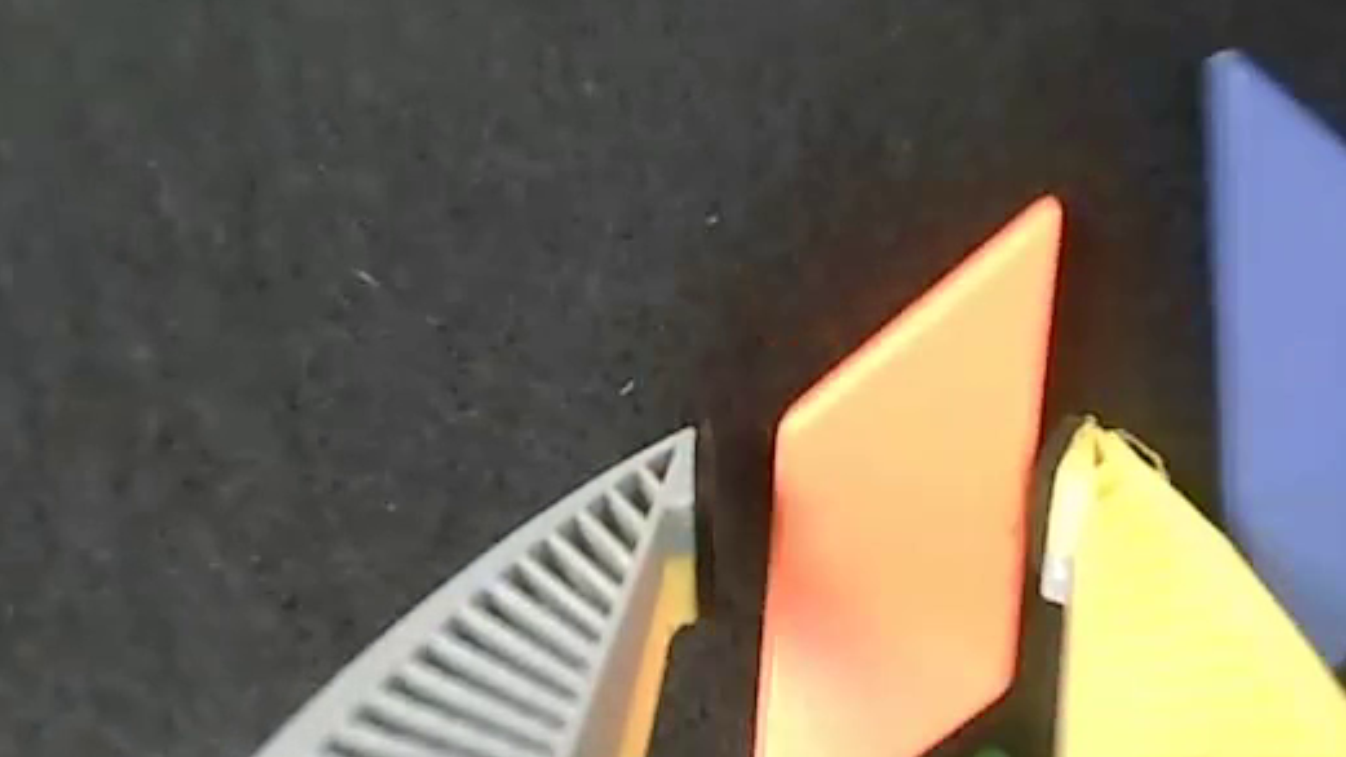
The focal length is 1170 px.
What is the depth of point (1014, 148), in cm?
11.1
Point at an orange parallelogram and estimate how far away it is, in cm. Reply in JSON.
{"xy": [905, 458], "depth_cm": 11.5}
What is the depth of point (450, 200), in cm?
11.7
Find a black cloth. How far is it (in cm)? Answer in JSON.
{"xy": [492, 78], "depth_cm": 11.6}
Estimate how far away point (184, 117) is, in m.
0.121
